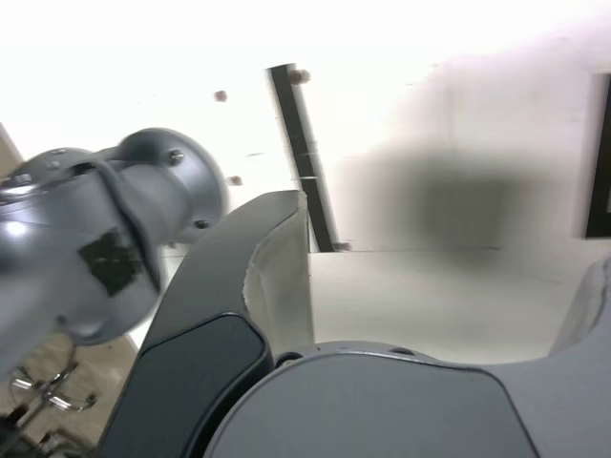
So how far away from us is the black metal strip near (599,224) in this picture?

0.241 m from the camera.

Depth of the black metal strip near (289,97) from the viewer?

I'd say 0.255 m.

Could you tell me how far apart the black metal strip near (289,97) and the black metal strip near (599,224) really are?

Looks like 0.221 m.

